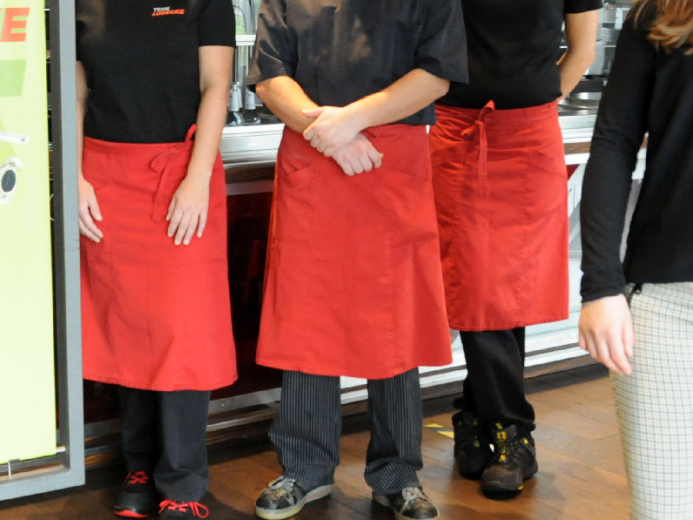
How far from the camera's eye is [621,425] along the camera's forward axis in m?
1.95

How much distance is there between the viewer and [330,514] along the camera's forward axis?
10.0 feet

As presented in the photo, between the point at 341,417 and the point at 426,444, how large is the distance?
25 centimetres

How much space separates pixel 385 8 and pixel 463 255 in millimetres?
722

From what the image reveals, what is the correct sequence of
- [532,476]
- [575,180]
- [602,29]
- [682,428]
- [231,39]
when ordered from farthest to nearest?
[602,29] > [575,180] > [532,476] > [231,39] > [682,428]

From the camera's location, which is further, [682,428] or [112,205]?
[112,205]

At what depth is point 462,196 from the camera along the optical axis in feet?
10.4

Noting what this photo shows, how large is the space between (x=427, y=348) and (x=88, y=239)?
817 mm

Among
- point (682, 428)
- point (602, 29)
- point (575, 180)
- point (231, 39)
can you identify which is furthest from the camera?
point (602, 29)

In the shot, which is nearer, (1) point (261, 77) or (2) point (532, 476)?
(1) point (261, 77)

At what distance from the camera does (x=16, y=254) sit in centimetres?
261

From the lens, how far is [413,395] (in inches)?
118

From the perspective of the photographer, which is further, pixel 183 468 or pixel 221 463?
pixel 221 463

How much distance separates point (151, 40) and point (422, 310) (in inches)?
34.2

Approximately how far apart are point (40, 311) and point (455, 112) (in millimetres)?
1152

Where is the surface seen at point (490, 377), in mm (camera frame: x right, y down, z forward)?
(364, 299, 3284)

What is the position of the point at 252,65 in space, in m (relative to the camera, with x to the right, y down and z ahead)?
(-0.21, -0.43, 2.84)

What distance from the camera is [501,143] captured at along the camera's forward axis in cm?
316

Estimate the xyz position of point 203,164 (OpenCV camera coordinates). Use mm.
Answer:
(-309, -206, 2732)

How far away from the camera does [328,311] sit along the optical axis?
9.60ft

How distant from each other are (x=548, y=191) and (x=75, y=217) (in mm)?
1208

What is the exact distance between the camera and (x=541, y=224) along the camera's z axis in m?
3.22

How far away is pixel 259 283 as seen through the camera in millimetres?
3517
